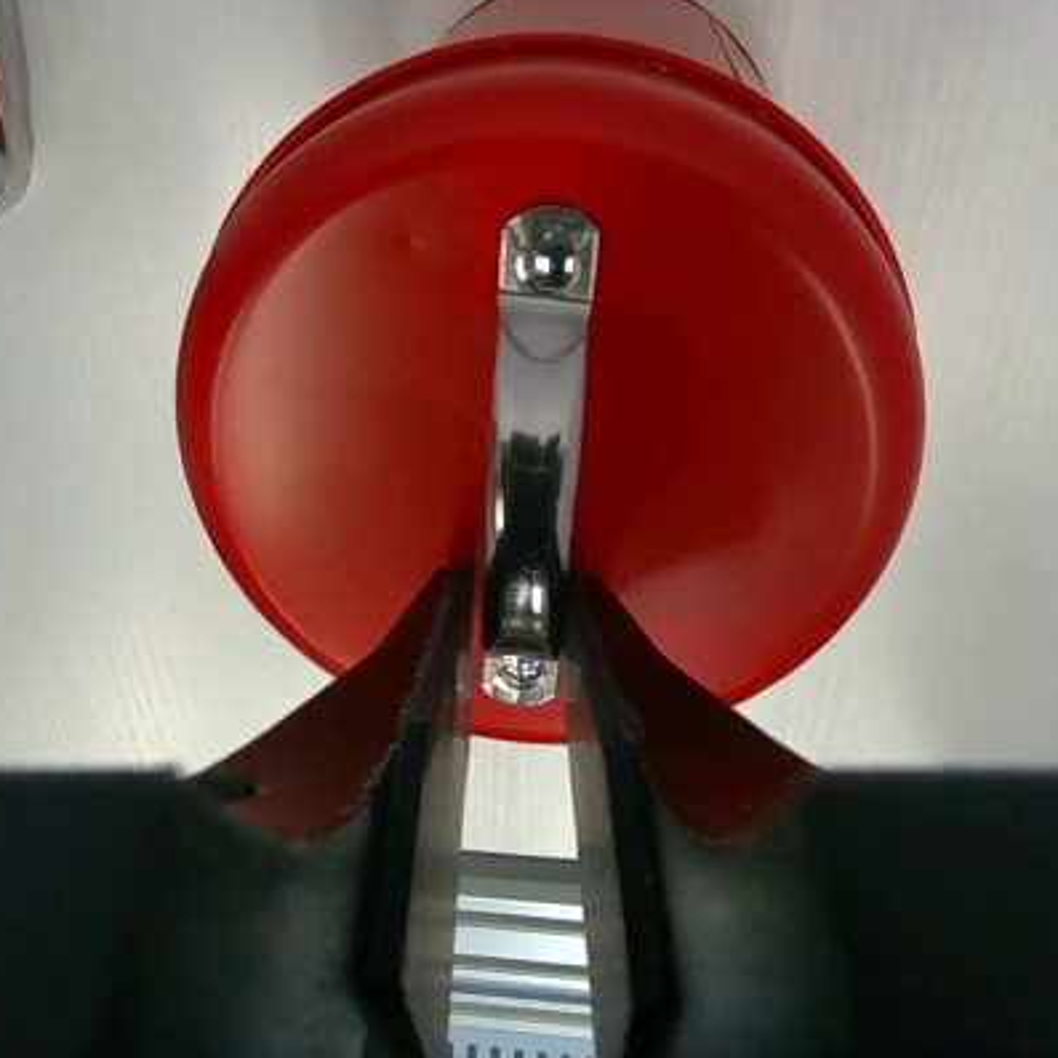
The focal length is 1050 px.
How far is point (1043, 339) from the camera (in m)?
0.298
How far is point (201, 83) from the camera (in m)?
0.283
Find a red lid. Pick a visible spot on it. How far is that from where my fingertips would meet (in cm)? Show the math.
Where the fingertips would meet: pixel (515, 590), depth ≈ 14.9 cm
Red lid: pixel (750, 435), depth ≈ 13.9 cm
Ahead = object depth - fingertip depth = 13.9 - 14.9 = -1.0 cm
Right of the fingertips ≈ 3.1 cm
Down from the fingertips ≈ -2.2 cm
Straight-line distance = √(ahead² + right² + down²) = √((-1.0)² + 3.1² + (-2.2)²) = 3.9 cm
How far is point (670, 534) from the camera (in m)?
0.147
